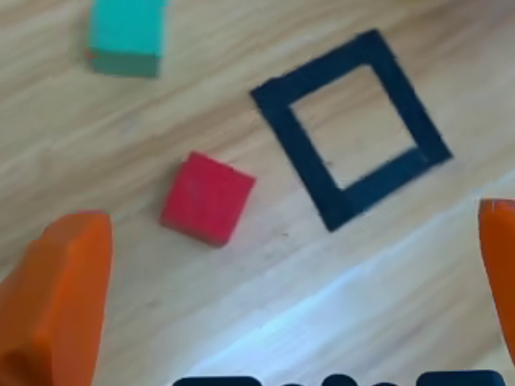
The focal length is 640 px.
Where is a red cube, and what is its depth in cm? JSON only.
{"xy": [211, 192], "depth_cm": 34.9}
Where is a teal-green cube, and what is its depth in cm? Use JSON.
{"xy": [127, 18], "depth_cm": 35.6}
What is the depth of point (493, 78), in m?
0.440
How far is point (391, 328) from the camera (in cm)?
39.7
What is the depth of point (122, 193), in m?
0.380
